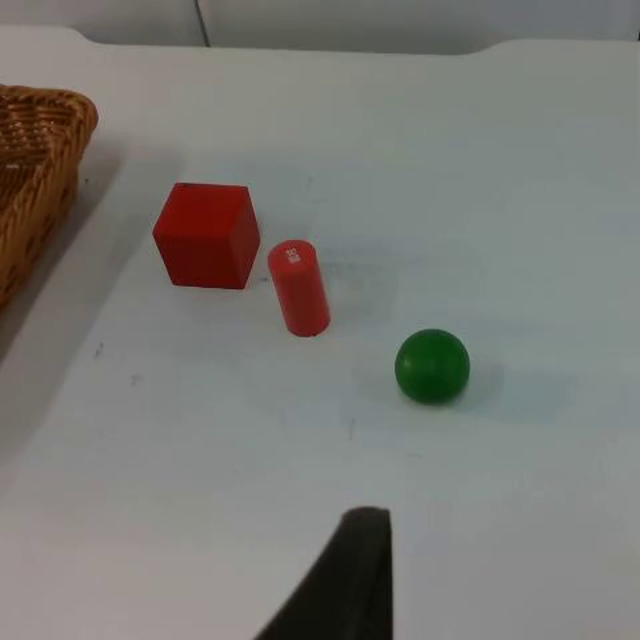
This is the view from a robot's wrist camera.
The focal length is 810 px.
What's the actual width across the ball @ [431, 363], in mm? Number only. 41
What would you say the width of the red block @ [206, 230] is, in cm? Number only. 7.0
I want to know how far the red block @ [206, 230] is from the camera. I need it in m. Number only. 0.499
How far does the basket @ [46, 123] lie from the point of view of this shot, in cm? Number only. 58.5
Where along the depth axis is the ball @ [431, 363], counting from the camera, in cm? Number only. 44.4
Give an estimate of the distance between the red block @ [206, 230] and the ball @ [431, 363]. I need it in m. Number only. 0.169
